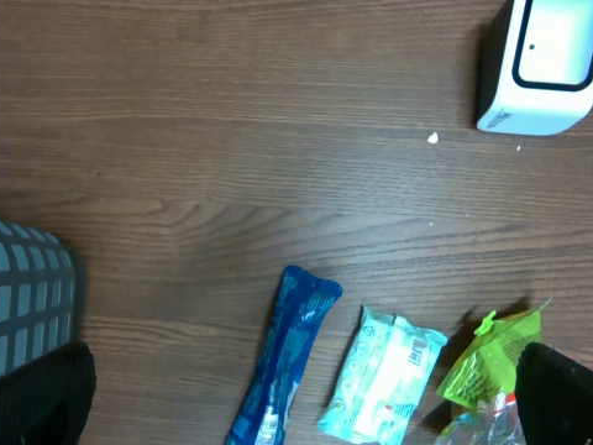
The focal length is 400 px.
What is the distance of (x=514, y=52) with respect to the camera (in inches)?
13.63

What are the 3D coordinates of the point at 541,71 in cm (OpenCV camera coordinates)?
(21.6, -13.3, 34.9)

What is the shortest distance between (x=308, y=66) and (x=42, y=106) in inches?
11.35

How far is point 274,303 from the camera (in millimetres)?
409

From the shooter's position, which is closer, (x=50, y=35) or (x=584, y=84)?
(x=584, y=84)

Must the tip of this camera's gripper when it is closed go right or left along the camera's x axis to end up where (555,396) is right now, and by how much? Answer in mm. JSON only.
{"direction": "right", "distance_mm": 49}

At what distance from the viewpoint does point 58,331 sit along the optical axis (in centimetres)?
34.7

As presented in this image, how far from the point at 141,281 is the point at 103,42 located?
0.261 meters

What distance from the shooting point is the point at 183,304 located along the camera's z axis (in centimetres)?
41.2

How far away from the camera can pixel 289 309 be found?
1.248ft

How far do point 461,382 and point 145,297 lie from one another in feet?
1.037

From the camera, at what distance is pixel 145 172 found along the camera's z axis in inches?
16.62

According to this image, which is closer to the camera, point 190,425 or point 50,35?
point 190,425

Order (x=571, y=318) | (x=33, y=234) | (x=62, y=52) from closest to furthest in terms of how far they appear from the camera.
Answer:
(x=33, y=234), (x=571, y=318), (x=62, y=52)

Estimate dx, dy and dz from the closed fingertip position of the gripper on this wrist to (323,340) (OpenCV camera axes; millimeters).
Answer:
(27, 85, 311)

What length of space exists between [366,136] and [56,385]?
381mm

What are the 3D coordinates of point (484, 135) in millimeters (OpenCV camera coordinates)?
(196, -91, 414)

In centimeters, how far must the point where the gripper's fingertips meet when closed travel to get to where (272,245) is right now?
31.9

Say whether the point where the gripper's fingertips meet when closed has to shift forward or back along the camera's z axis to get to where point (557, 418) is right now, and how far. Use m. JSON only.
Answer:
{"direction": "back", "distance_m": 0.026}

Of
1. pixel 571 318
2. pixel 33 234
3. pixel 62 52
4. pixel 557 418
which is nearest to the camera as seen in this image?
pixel 557 418

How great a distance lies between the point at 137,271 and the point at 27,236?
0.114 meters

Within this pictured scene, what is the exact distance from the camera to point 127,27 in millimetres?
433

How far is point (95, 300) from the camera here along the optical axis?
0.414 metres

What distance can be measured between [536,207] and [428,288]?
0.141m

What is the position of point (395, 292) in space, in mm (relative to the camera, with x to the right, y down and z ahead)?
(101, 71, 407)

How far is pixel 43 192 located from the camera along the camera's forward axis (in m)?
0.424

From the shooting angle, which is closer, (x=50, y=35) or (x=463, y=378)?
(x=463, y=378)
